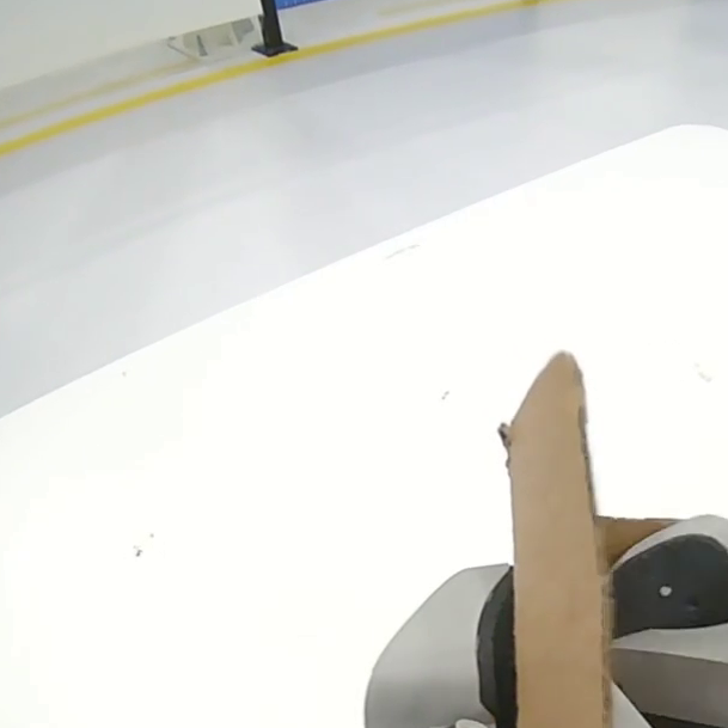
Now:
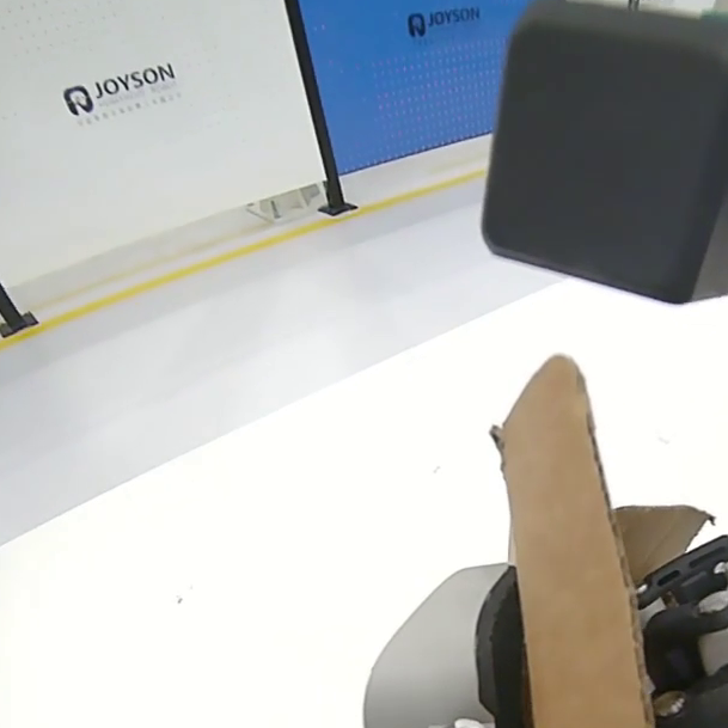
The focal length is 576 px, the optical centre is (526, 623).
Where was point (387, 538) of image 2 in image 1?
[395, 483]
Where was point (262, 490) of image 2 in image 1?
[234, 413]
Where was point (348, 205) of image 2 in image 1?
[287, 45]
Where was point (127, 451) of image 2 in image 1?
[34, 331]
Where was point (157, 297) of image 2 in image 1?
[62, 145]
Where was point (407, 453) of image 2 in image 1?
[409, 375]
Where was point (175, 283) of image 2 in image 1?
[82, 130]
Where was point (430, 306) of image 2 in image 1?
[385, 176]
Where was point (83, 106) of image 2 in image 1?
out of view
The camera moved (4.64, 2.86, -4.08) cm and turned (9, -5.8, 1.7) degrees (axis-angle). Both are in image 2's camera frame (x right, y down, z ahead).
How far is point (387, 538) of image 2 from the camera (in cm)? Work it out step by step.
In image 1: (395, 483)
Lens distortion: small
Corrected for the turn = (395, 483) rotated by (-9, 5.8, -1.7) degrees = (455, 581)
Parallax in x = 455 - 387 = 68 px
Pixels from centre = 455 - 526 = -71 px
Depth = (focal length * move right - pixels from centre * move ahead) / parallax = (576 * 4.64 - (-71) * (-4.08)) / 68 = (2672.64 - 289.68) / 68 = 2382.96 / 68 = 35.0 cm
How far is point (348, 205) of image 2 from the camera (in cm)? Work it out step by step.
In image 1: (287, 45)
Lens distortion: too large to triangulate
Depth: about 256.4 cm
